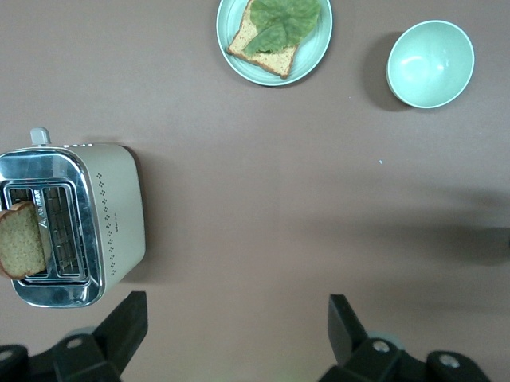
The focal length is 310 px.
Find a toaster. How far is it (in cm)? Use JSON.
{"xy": [82, 187], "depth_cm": 43.7}
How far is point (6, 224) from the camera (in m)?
0.420
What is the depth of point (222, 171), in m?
0.601
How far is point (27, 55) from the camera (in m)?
0.582
